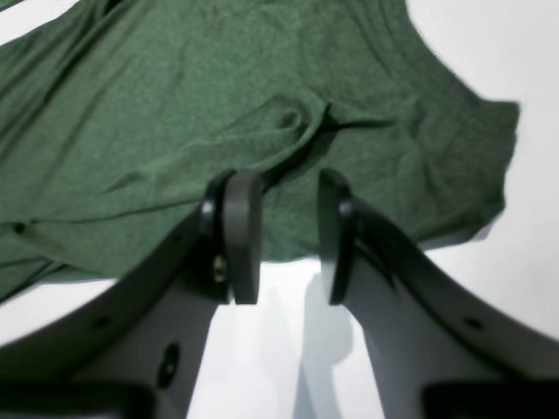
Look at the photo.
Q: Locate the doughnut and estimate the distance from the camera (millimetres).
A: Doughnut not found
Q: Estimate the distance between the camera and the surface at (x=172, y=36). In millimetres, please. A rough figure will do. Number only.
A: 328
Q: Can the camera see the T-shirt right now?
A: Yes
